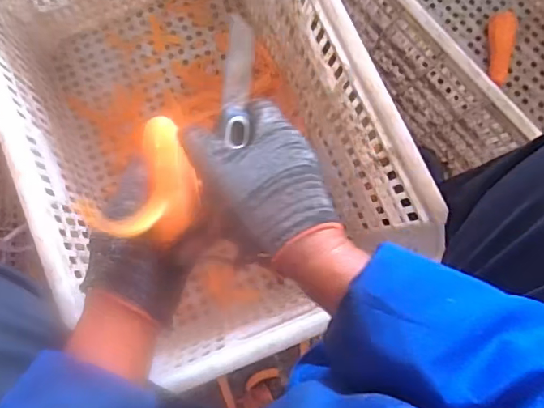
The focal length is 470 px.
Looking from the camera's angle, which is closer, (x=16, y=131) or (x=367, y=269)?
(x=367, y=269)

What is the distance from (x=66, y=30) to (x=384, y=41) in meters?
0.552

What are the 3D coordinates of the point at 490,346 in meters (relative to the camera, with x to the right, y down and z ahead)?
(0.121, 0.080, 0.301)

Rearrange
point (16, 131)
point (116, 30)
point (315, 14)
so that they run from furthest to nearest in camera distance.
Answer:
1. point (116, 30)
2. point (315, 14)
3. point (16, 131)

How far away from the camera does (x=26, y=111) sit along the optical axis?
0.581m

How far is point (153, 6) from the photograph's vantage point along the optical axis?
33.55 inches

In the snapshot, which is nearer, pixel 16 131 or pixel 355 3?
pixel 16 131

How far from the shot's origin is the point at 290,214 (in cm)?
31.8

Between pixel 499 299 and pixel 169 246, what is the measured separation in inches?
8.59

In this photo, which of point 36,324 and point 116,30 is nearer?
point 36,324

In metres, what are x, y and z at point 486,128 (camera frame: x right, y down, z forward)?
(0.284, -0.107, 0.694)

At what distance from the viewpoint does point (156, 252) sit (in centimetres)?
35.0

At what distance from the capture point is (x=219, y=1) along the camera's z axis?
863 mm

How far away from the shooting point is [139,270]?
345mm

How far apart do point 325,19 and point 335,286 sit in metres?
0.372

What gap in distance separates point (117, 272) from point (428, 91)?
575 mm

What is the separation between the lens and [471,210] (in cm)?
46.0

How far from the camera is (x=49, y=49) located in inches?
31.80

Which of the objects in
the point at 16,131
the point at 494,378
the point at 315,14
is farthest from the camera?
the point at 315,14

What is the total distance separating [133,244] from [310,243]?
0.127m

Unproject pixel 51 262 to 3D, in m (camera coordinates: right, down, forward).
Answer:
(-0.239, 0.063, 0.487)

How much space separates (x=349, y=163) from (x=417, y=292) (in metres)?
0.426
